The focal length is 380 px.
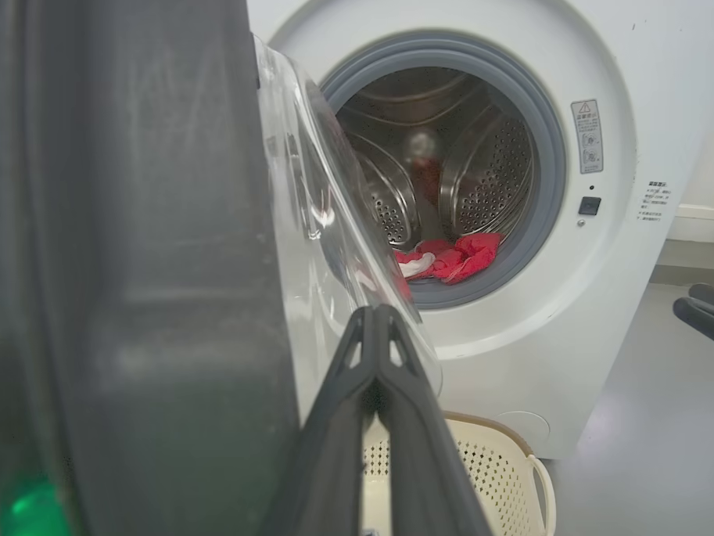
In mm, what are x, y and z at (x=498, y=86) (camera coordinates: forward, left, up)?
(393, -150, 193)

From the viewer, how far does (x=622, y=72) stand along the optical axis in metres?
0.36

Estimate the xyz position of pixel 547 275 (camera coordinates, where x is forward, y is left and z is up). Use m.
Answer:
(0.495, -0.250, -0.011)

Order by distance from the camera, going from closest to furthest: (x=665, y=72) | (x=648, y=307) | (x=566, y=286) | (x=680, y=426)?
(x=665, y=72), (x=566, y=286), (x=680, y=426), (x=648, y=307)

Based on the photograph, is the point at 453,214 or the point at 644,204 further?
the point at 453,214

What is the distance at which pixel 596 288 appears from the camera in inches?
18.57

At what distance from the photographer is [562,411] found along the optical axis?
1.885ft

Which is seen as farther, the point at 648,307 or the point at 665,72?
the point at 648,307

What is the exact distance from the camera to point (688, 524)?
542 millimetres

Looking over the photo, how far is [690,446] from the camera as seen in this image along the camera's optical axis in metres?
0.66

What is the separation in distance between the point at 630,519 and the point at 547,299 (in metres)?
0.38

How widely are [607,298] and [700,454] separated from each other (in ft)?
1.48

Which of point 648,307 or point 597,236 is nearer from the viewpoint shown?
point 597,236

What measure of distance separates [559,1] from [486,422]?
0.53 metres

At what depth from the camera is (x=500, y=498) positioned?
56.8cm

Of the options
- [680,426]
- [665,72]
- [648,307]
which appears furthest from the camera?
[648,307]

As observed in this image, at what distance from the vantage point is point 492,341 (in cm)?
54.3

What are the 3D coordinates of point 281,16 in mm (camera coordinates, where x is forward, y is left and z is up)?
(381, 78, 256)

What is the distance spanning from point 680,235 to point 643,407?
2.813 ft

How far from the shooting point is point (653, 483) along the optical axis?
0.60 m

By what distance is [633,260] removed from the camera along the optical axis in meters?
0.45

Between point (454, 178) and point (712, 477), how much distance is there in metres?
0.70

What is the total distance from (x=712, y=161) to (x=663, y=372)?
0.77m
